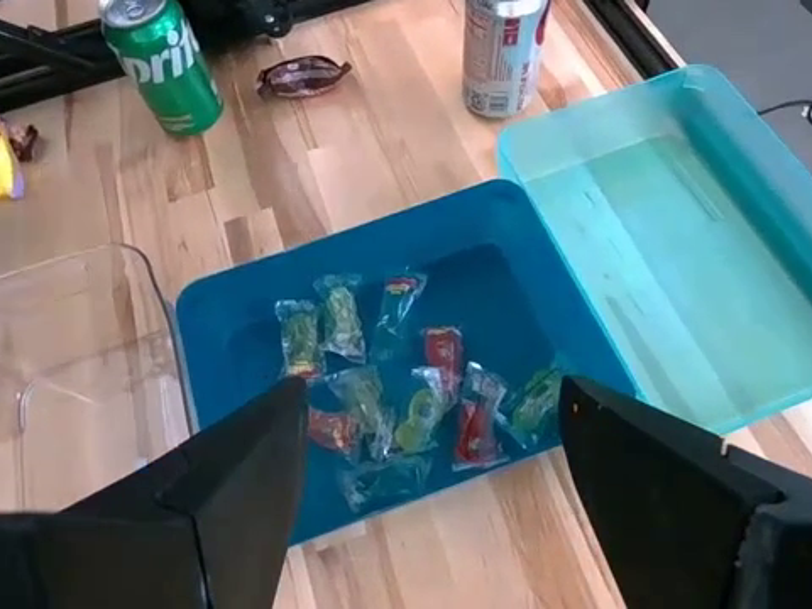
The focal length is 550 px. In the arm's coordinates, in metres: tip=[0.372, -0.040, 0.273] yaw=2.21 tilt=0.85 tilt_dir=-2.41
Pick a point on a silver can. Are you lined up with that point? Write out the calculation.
Silver can: at (516, 36)
Spot straight below the gripper: (450, 532)
Gap right in the picture ≈ 0.068 m
Gap up in the picture ≈ 0.339 m
Picture right, in the arm's axes = (cos(yaw), sin(yaw)) = (cos(2.21), sin(2.21)) = (-0.597, 0.803)
Picture up, in the arm's axes = (-sin(yaw), cos(yaw)) = (-0.803, -0.597)
Move = gap right × picture right + gap up × picture up = 0.068 × (-0.597, 0.803) + 0.339 × (-0.803, -0.597) = (-0.313, -0.148) m
Target = tip + move = (0.372, -0.040) + (-0.313, -0.148) = (0.059, -0.188) m
Length of the move = √((-0.313)² + (-0.148)²) = 0.346 m
Lined up (within 0.02 m)? 0.346 ≥ 0.02, so no
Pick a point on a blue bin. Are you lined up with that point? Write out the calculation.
Blue bin: at (471, 237)
Spot straight below the gripper: (450, 532)
Gap right in the picture ≈ 0.027 m
Gap up in the picture ≈ 0.214 m
Picture right, in the arm's axes = (cos(yaw), sin(yaw)) = (cos(2.21), sin(2.21)) = (-0.597, 0.803)
Picture up, in the arm's axes = (-sin(yaw), cos(yaw)) = (-0.803, -0.597)
Move = gap right × picture right + gap up × picture up = 0.027 × (-0.597, 0.803) + 0.214 × (-0.803, -0.597) = (-0.188, -0.106) m
Target = tip + move = (0.372, -0.040) + (-0.188, -0.106) = (0.184, -0.146) m
Length of the move = √((-0.188)² + (-0.106)²) = 0.216 m
Lined up (within 0.02 m)? 0.216 ≥ 0.02, so no
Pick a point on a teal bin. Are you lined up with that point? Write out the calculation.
Teal bin: at (757, 305)
Spot straight below the gripper: (450, 532)
Gap right in the picture ≈ 0.235 m
Gap up in the picture ≈ 0.154 m
Picture right, in the arm's axes = (cos(yaw), sin(yaw)) = (cos(2.21), sin(2.21)) = (-0.597, 0.803)
Picture up, in the arm's axes = (-sin(yaw), cos(yaw)) = (-0.803, -0.597)
Move = gap right × picture right + gap up × picture up = 0.235 × (-0.597, 0.803) + 0.154 × (-0.803, -0.597) = (-0.264, 0.097) m
Target = tip + move = (0.372, -0.040) + (-0.264, 0.097) = (0.108, 0.057) m
Length of the move = √((-0.264)² + 0.097²) = 0.281 m
Lined up (within 0.02 m)? 0.281 ≥ 0.02, so no
